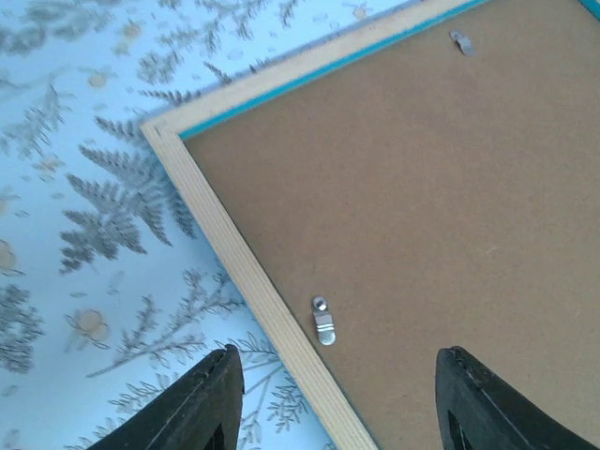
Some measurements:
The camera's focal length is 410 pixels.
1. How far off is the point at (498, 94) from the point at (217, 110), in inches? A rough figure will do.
7 inches
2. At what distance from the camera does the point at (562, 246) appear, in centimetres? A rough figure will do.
22 centimetres
